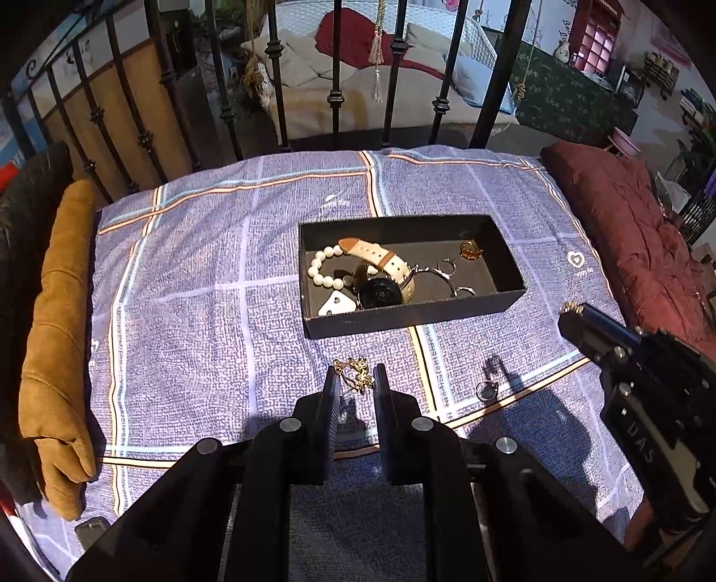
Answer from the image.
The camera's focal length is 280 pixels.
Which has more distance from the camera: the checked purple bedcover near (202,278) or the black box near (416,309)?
the checked purple bedcover
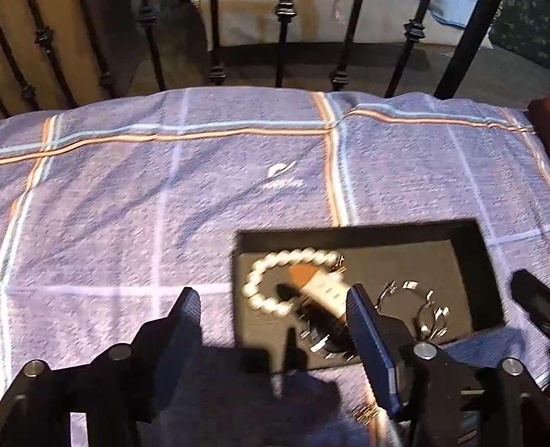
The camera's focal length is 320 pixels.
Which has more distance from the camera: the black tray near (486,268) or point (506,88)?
point (506,88)
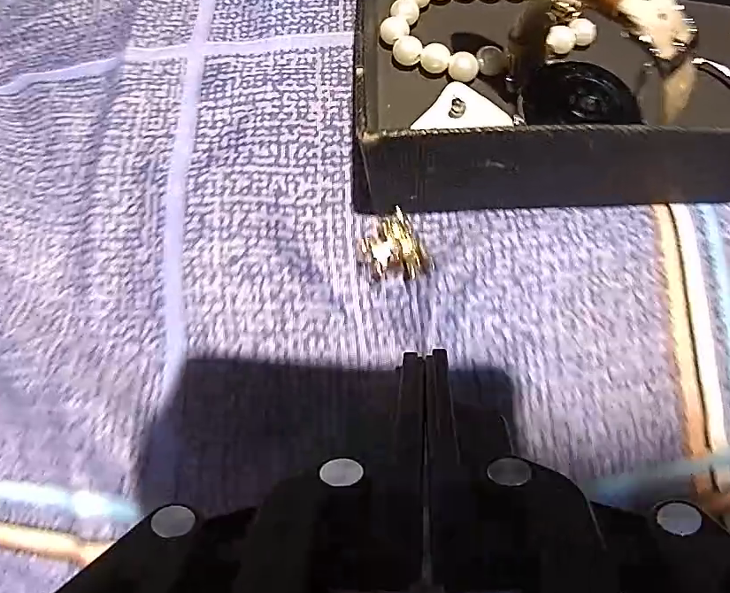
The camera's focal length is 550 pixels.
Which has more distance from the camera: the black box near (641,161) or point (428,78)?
point (428,78)
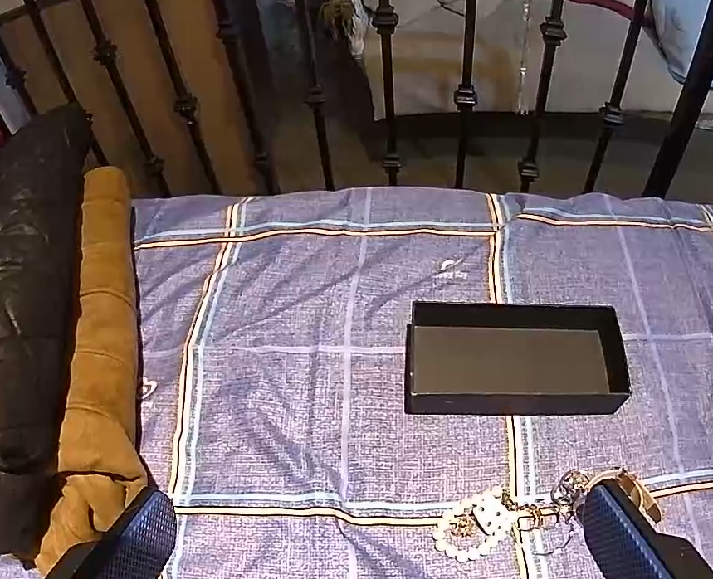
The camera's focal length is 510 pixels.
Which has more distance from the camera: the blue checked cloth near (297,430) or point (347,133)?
point (347,133)
